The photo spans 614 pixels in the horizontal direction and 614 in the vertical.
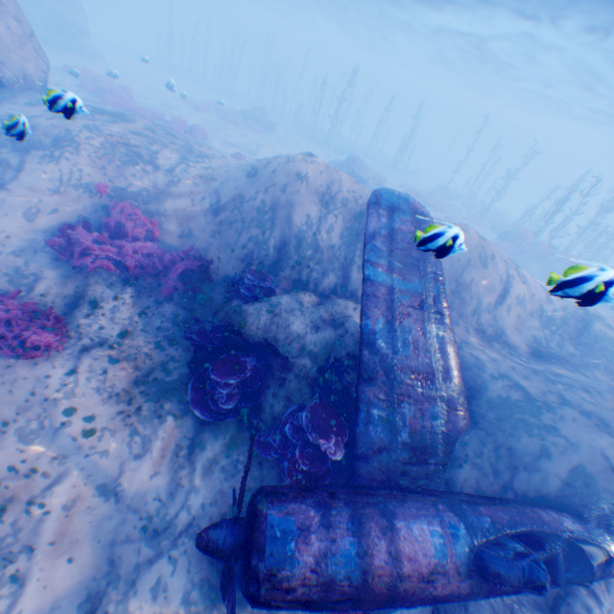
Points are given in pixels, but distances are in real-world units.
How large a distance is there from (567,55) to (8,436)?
35138mm

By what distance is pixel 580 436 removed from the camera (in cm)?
580

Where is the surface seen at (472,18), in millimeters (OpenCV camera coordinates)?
(12222, -21290, 22672)

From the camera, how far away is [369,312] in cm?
607

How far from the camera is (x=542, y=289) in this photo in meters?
9.80

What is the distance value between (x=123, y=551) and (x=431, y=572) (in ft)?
13.9

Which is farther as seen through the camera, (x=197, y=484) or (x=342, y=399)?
(x=342, y=399)

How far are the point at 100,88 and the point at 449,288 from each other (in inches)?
987

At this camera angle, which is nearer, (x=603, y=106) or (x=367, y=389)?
(x=367, y=389)

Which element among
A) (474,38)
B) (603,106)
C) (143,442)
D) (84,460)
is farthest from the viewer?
(603,106)

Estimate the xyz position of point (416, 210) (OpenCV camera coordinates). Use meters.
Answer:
(2.52, -2.22, 7.05)

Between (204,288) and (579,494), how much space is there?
351 inches

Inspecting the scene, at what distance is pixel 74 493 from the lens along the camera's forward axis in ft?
14.9

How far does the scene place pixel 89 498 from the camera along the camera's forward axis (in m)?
4.59

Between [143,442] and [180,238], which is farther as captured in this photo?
[180,238]

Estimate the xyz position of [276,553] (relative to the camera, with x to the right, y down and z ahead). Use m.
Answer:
(-0.37, 3.03, 3.79)

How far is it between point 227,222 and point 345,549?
785 centimetres

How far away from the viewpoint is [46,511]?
4289 mm

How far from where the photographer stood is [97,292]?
279 inches

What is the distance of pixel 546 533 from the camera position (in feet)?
18.0

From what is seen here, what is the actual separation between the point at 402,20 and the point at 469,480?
3978 cm

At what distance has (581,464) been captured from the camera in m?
5.60

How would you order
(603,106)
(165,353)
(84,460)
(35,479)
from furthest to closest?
(603,106) > (165,353) > (84,460) > (35,479)
